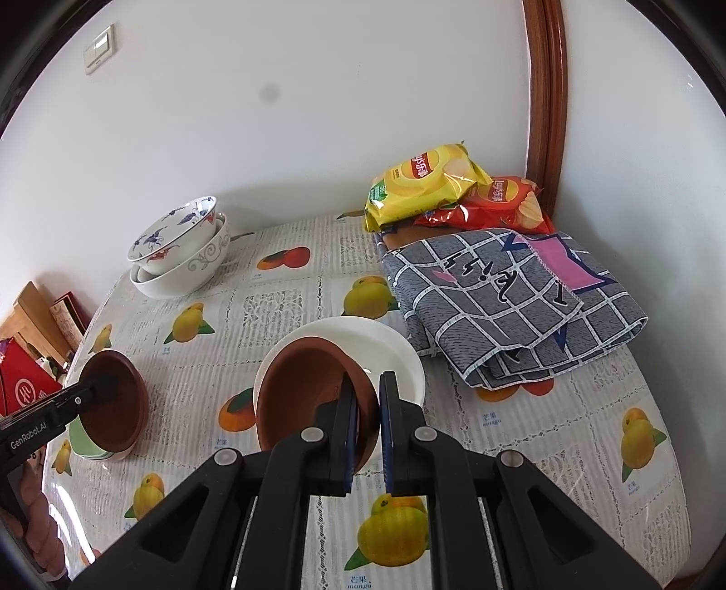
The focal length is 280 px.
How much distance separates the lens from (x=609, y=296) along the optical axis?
0.22 m

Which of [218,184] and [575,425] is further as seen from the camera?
[218,184]

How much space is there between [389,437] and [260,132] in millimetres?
490

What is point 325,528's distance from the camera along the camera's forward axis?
0.533ft

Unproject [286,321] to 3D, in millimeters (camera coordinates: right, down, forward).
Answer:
(-94, 14, 313)

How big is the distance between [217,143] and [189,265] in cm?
23.7

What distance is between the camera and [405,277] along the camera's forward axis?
26.7 centimetres

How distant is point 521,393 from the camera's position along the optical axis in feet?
0.71

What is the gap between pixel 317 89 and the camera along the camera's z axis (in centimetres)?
34.4

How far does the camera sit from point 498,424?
205 millimetres

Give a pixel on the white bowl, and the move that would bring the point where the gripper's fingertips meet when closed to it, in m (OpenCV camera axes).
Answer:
[386, 350], offset (0.013, -0.005, 0.088)

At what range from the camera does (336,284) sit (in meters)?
0.34

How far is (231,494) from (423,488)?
0.171 feet

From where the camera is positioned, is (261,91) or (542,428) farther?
(261,91)

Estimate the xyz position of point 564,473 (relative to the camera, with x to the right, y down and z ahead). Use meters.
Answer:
(0.162, 0.136, 0.159)

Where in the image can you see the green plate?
(84, 443)

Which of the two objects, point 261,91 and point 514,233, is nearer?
point 514,233

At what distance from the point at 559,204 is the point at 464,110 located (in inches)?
10.49

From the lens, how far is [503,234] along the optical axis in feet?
0.96
